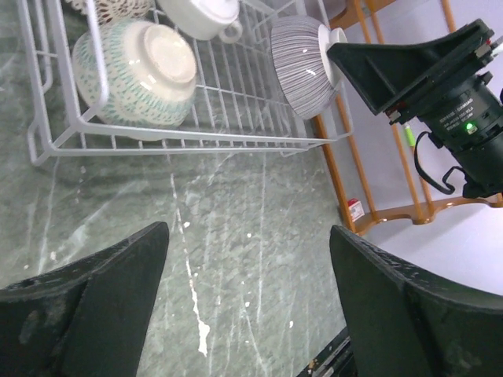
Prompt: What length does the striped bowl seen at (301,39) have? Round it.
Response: 10cm

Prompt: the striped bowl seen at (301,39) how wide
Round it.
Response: 6cm

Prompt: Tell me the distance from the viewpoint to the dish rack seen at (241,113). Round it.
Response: 50cm

